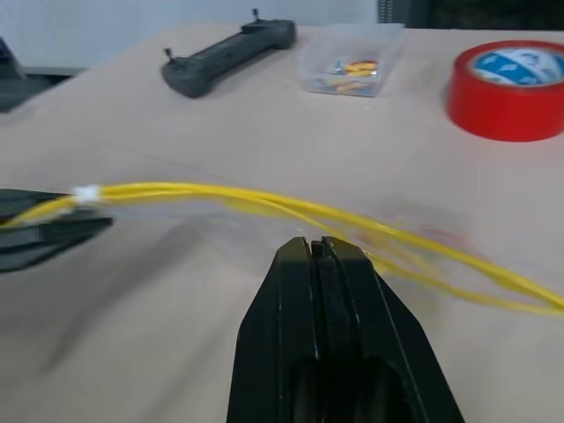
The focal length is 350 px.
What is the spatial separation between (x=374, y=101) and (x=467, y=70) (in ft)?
0.317

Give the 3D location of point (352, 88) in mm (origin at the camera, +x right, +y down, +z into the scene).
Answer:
(86, -140, 394)

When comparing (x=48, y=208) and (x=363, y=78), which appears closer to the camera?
(x=48, y=208)

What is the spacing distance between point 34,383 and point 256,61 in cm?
45.9

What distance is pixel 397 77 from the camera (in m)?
0.408

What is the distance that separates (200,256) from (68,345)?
102 mm

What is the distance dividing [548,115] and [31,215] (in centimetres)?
36.4

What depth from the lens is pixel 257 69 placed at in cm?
48.9

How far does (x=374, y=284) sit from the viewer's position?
68mm

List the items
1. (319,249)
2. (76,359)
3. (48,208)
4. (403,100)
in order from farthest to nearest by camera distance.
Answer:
(403,100) > (76,359) > (48,208) > (319,249)

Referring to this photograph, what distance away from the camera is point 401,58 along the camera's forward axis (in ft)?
1.420

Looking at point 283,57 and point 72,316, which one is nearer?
point 72,316

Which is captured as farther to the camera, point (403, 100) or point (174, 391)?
point (403, 100)

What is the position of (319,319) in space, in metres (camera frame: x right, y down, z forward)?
(0.008, 0.020, 0.064)

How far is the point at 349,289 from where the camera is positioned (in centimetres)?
6.7

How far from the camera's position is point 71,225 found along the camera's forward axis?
15.3cm

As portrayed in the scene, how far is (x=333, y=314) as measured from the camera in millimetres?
64

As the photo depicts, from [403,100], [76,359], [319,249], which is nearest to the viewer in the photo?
[319,249]

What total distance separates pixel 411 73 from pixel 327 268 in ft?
1.332

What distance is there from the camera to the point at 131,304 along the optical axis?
0.776 ft

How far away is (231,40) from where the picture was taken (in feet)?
1.639

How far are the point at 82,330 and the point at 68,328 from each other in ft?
0.038

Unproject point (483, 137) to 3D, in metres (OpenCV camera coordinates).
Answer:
(0.187, -0.067, 0.312)
